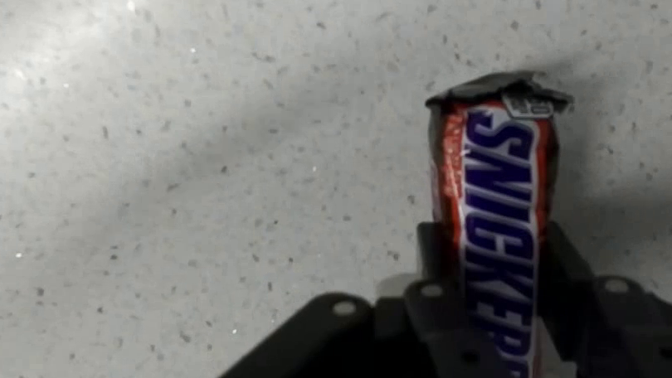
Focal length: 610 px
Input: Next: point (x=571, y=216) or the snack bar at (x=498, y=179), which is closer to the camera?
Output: The snack bar at (x=498, y=179).
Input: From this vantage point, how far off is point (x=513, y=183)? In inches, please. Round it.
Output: 6in.
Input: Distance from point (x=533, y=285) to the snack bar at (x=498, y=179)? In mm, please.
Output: 27mm.
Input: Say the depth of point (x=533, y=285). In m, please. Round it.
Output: 0.14m.
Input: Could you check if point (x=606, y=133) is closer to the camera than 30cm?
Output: Yep.
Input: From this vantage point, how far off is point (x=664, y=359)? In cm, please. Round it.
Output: 9cm.
